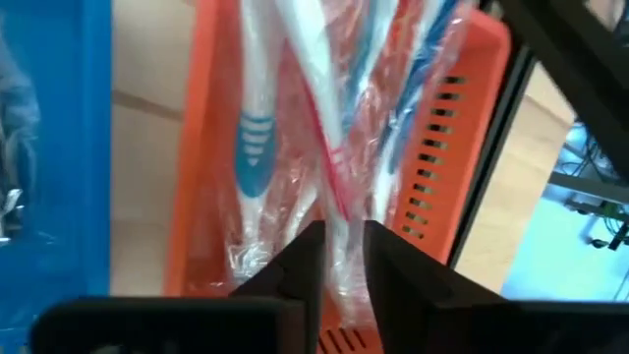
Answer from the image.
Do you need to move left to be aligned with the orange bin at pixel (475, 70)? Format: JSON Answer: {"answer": false}
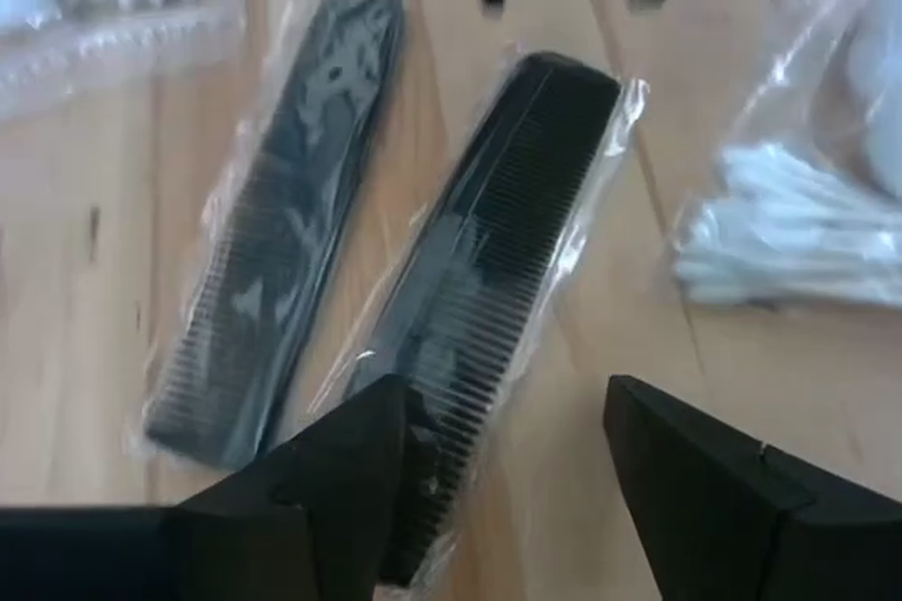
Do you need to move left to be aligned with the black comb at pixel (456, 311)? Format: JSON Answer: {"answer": true}
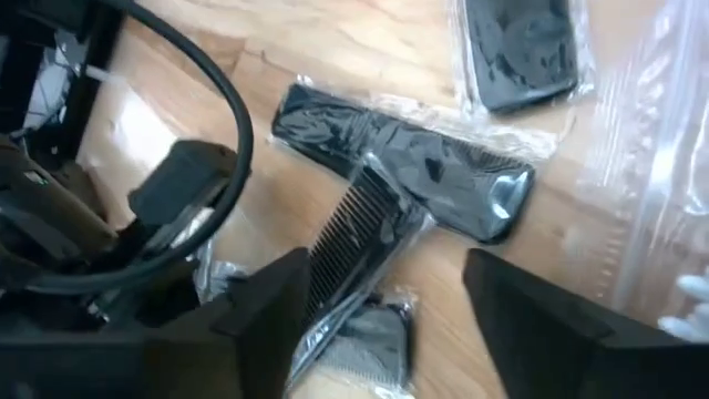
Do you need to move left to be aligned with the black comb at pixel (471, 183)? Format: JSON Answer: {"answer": false}
